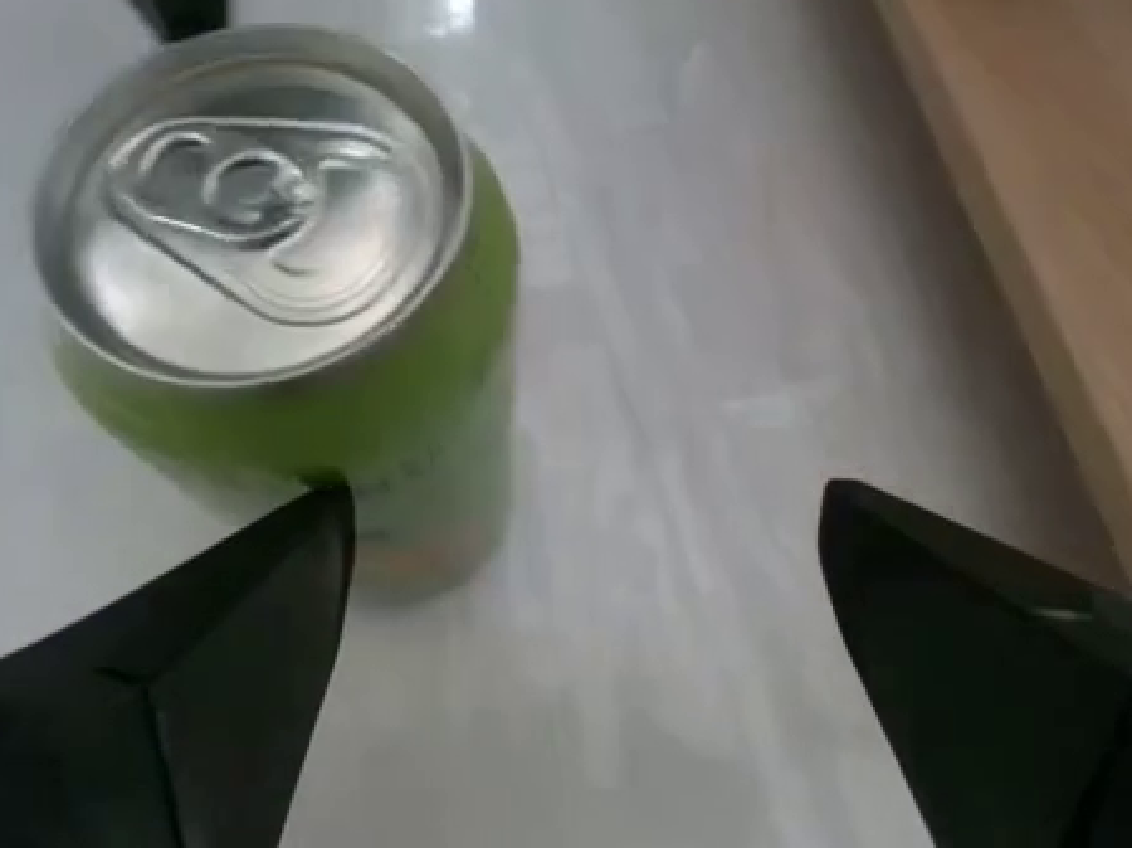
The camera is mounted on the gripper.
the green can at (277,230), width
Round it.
The green can at (277,230): about 6 cm.
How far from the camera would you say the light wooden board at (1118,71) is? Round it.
I'd say 21 cm.
